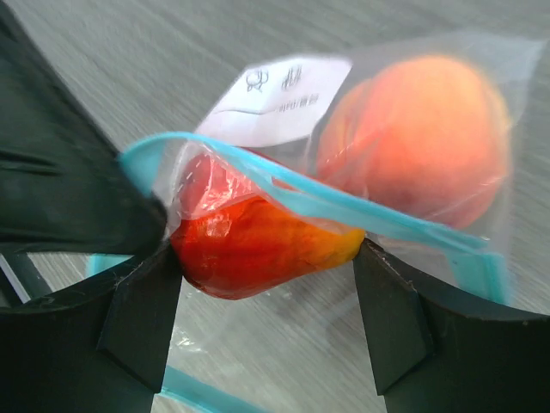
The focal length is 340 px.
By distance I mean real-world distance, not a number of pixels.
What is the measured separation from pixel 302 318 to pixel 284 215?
106 millimetres

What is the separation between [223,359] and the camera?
0.21m

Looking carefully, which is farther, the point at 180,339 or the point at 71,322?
the point at 180,339

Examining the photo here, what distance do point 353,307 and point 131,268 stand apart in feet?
0.43

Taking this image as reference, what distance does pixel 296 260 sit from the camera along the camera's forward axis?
11.9cm

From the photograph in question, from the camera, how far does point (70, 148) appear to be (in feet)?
0.29

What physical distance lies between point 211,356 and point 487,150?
0.20 m

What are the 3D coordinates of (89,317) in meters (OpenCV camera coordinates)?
(-0.039, 0.023, 0.071)

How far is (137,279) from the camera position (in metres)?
0.10

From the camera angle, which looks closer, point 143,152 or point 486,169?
point 143,152

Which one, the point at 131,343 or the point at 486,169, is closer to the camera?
the point at 131,343

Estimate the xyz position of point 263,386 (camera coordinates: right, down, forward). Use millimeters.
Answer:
(-8, 109, 202)

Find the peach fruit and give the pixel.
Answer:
[421, 138]

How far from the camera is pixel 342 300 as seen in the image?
194 mm

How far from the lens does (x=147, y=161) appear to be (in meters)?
0.10

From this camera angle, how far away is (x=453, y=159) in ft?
0.57

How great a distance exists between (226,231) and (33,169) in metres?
0.06

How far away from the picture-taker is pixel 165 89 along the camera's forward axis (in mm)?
258
